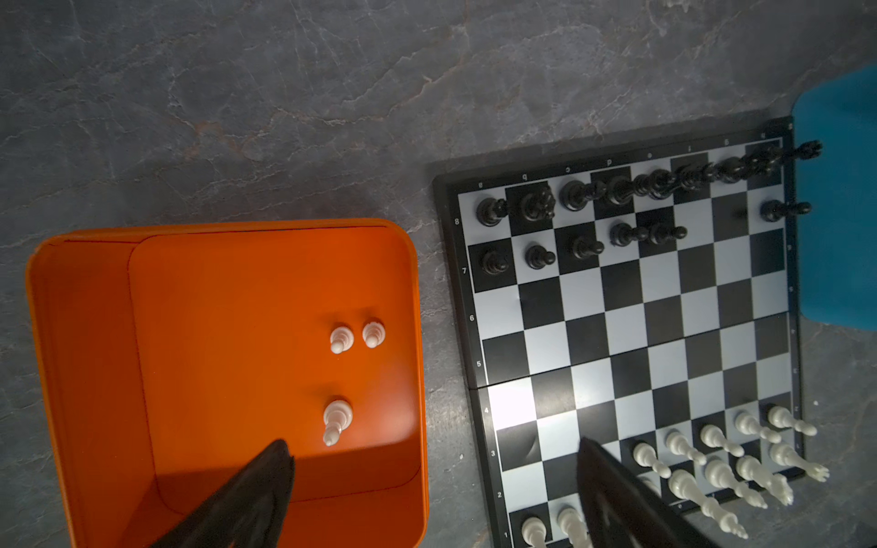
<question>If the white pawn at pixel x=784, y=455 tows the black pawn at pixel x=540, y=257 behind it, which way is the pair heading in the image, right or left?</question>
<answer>right</answer>
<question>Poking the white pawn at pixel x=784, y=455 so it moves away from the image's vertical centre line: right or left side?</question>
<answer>left</answer>
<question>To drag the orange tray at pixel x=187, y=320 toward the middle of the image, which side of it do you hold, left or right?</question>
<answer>right</answer>
